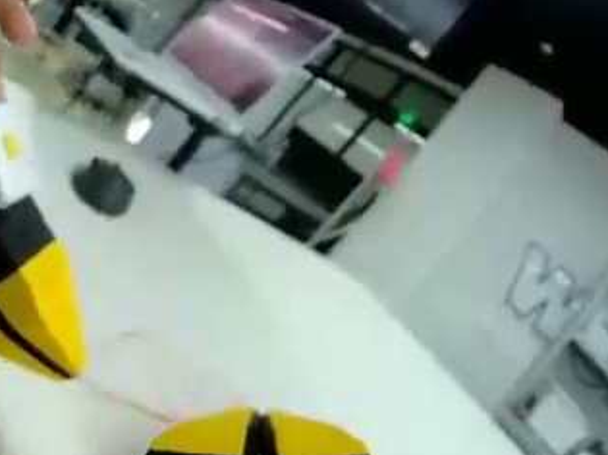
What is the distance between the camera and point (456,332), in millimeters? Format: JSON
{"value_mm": 2669}

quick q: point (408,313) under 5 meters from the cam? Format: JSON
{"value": true}

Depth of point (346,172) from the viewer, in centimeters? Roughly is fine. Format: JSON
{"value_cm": 315}

